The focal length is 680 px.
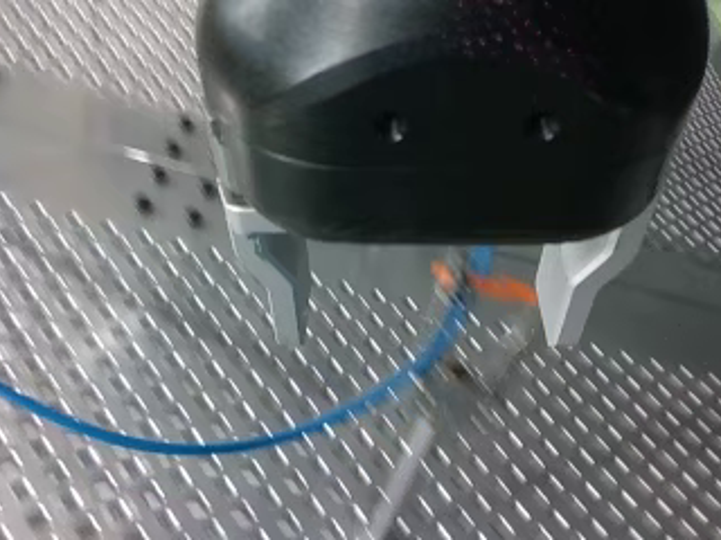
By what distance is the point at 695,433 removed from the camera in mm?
394

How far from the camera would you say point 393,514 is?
284 millimetres

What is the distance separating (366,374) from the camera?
14.61 inches

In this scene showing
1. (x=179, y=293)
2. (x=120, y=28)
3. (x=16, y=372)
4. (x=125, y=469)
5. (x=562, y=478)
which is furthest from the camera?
(x=120, y=28)

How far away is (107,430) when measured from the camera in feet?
1.02

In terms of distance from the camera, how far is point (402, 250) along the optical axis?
0.45 metres

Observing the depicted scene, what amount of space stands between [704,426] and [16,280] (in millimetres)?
392

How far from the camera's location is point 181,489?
30.1 cm

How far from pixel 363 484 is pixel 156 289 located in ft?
0.51

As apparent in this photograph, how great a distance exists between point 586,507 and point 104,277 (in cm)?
28.0

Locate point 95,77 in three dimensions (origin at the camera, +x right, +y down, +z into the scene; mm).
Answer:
(-190, -139, 502)

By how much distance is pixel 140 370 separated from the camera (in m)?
0.34

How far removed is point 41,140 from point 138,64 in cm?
11.9

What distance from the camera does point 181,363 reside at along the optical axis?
348 mm

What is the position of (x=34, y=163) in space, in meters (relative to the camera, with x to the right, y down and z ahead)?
(-0.198, -0.065, 0.425)

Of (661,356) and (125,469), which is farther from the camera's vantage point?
(661,356)

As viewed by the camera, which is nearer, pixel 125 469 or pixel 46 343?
pixel 125 469
